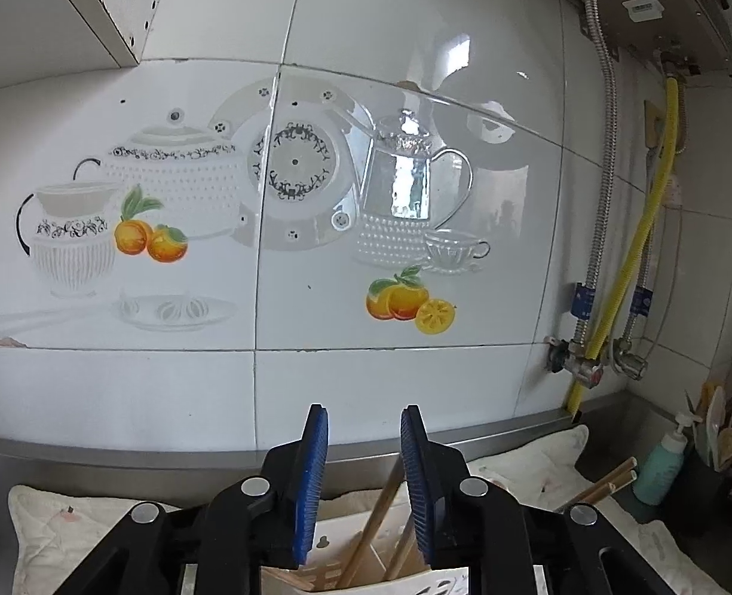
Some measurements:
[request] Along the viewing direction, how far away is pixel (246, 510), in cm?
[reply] The camera is 6.7 cm from pixel (246, 510).
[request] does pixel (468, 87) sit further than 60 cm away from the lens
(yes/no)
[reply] No
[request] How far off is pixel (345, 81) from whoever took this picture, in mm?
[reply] Roughly 284 mm from the viewpoint.
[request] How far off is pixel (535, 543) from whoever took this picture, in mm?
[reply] Depth: 60 mm.
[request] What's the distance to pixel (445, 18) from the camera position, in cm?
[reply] It's 29.5 cm away.
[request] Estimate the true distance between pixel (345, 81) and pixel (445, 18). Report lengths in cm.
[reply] Close to 14.2 cm.
